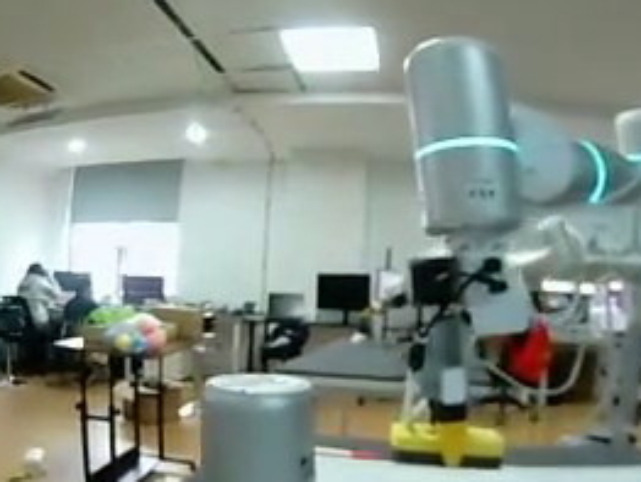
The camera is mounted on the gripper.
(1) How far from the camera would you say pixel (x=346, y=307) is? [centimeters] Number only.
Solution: 469.6
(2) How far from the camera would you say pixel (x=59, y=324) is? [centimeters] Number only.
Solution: 461.7
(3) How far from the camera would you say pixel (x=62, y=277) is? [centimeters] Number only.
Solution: 487.3
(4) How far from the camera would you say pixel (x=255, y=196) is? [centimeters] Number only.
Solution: 514.0
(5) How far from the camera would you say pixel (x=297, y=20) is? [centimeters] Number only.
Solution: 297.4
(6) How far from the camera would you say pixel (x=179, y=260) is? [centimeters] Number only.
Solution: 514.6
